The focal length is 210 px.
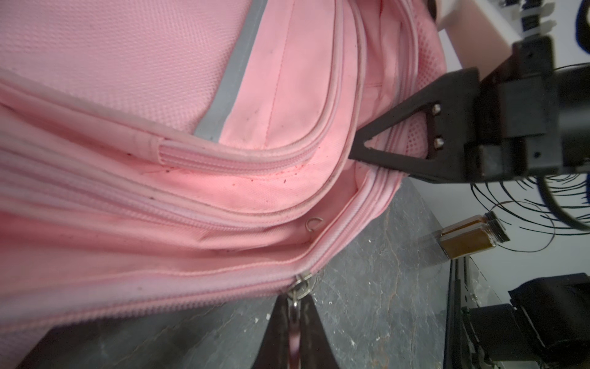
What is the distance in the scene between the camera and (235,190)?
3.67 inches

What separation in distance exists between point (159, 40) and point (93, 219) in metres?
0.074

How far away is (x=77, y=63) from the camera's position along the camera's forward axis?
7.4cm

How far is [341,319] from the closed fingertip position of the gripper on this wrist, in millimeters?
116

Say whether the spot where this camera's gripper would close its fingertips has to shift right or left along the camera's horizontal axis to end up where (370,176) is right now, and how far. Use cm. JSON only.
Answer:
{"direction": "right", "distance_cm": 5.3}

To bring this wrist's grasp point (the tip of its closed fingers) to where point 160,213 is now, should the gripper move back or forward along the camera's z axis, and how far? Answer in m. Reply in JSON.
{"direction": "back", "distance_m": 0.018}

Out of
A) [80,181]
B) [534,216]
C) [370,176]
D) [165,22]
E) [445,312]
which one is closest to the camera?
[80,181]

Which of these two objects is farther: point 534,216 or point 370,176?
point 534,216

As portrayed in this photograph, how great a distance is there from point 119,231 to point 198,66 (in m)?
0.073

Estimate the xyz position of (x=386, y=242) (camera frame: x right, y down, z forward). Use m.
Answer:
(0.137, 0.077, 0.303)

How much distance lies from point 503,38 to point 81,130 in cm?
20.8

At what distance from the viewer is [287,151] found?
104mm

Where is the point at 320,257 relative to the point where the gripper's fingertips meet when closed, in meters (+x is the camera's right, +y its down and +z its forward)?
(0.014, -0.015, 0.014)

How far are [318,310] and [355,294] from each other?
56 millimetres

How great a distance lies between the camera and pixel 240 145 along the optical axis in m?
0.092

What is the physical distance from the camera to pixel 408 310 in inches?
10.08

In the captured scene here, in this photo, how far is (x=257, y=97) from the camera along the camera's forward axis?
0.347ft

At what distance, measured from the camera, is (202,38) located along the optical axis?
100 mm

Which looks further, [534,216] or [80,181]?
[534,216]

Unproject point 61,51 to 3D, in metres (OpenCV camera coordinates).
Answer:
(-0.082, -0.045, 0.073)

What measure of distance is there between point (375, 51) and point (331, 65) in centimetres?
5.1

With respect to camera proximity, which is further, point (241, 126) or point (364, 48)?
point (364, 48)

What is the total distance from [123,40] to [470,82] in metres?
0.187

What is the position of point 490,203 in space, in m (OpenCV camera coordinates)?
(0.473, 0.038, 0.493)

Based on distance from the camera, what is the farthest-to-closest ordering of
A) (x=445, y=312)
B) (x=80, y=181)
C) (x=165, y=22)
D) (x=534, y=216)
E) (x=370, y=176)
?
(x=534, y=216) > (x=445, y=312) > (x=370, y=176) > (x=165, y=22) > (x=80, y=181)

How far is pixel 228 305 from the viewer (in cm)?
13.3

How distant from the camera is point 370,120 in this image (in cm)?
15.6
